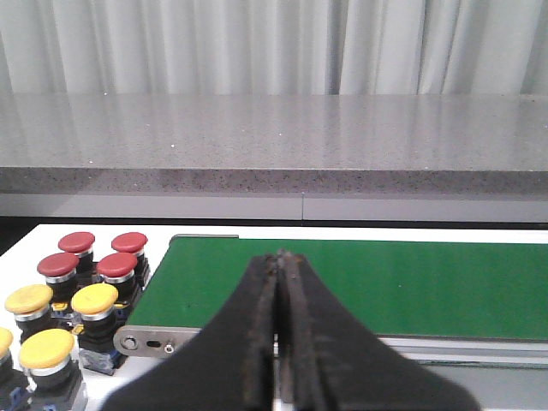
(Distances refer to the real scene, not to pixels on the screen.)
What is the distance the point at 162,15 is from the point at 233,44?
19.0 cm

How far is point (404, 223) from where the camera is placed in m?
0.658

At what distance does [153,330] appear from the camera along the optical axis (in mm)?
337

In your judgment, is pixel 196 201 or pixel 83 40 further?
pixel 83 40

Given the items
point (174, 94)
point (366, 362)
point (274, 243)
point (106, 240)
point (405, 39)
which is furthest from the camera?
point (174, 94)

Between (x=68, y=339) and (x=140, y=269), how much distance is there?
0.488 ft

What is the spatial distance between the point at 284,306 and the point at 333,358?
0.116 feet

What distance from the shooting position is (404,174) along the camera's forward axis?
1.998ft

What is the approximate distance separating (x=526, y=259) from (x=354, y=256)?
0.571 ft

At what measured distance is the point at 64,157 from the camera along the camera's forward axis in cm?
67.0

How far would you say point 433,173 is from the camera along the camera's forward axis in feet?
1.984

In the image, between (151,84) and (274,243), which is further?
(151,84)

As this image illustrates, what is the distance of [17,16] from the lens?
1.105 meters

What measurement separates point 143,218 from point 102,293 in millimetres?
303

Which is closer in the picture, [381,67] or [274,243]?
[274,243]

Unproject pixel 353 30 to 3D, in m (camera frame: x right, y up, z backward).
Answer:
(0.205, 0.407, -1.100)

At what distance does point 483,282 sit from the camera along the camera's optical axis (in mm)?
397

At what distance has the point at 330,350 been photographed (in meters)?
0.069

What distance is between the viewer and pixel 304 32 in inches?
43.28

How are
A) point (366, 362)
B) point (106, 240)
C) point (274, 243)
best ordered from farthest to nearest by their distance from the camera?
point (106, 240) > point (274, 243) > point (366, 362)

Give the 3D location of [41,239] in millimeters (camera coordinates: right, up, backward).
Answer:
(-342, -78, -621)

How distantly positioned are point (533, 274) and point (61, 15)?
1166mm

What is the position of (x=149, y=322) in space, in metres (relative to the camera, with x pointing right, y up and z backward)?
(-0.103, -0.112, -0.348)
